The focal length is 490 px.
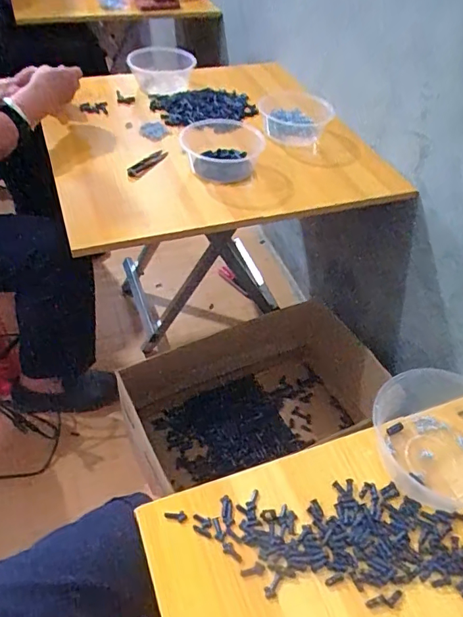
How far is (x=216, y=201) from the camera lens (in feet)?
2.934

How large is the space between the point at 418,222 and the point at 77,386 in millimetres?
805

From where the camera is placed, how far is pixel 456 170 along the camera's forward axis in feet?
2.643

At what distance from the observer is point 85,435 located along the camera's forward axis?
107.6 centimetres

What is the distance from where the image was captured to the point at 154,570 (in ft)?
1.410

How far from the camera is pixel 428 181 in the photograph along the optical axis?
0.869 meters

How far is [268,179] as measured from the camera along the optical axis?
86.7 cm

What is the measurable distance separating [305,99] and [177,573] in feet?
3.210

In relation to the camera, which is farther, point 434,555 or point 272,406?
point 272,406

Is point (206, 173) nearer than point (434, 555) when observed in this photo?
No

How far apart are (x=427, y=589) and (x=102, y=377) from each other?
2.744 feet

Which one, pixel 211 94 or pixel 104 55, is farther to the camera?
pixel 104 55

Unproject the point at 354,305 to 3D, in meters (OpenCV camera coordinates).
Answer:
(0.285, -0.007, 1.129)

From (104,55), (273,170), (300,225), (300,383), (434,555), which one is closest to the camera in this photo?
(434,555)

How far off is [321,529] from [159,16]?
1579mm

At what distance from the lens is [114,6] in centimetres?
150.1

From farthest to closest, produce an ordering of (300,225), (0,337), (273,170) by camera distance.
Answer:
(300,225), (0,337), (273,170)

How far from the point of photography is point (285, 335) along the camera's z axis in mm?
1132

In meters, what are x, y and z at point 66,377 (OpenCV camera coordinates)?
(-0.372, 0.155, 1.099)

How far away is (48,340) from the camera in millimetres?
1062

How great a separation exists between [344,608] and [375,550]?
0.057m

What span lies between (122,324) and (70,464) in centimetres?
46.7

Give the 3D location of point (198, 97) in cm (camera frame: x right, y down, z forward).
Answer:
(-7.2, -46.0, 106.5)
